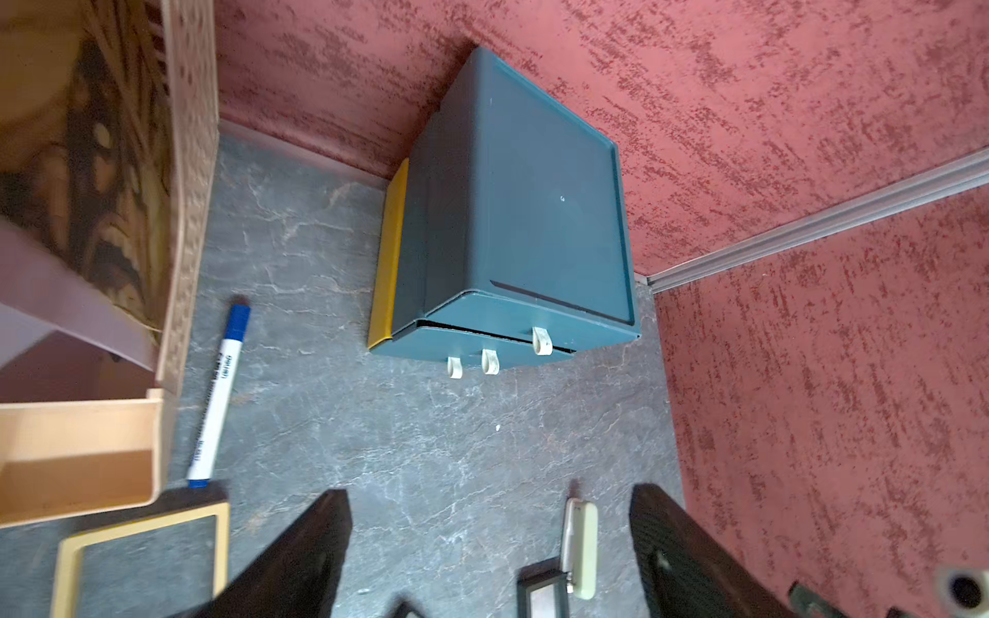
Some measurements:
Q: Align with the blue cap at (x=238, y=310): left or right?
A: left
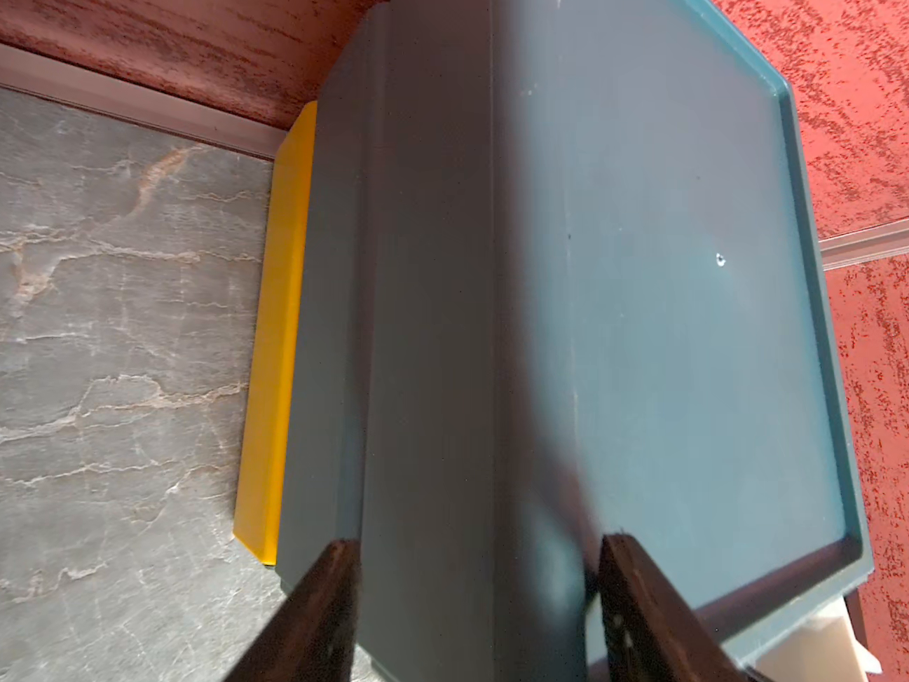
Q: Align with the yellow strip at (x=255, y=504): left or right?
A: left
